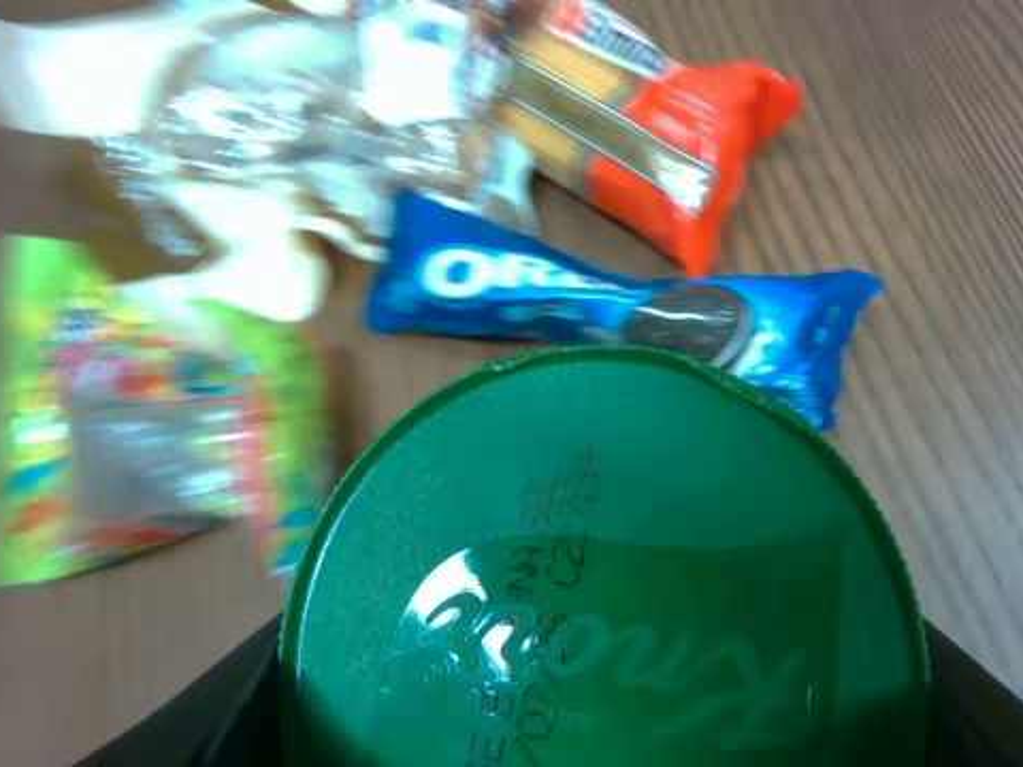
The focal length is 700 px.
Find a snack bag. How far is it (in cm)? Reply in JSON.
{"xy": [642, 128], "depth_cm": 27.1}
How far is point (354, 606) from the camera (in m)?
0.075
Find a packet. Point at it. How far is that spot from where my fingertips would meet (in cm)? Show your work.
Where the fingertips would meet: at (579, 630), depth ≈ 9.5 cm
Packet: at (478, 280), depth ≈ 26.0 cm
Ahead = object depth - fingertip depth = 26.0 - 9.5 = 16.5 cm
Right of the fingertips ≈ -3.9 cm
Down from the fingertips ≈ -7.3 cm
Distance = sqrt(ahead^2 + right^2 + down^2) = sqrt(16.5^2 + (-3.9)^2 + (-7.3)^2) = 18.5 cm
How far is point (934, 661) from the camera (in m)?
0.073
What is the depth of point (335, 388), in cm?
30.4
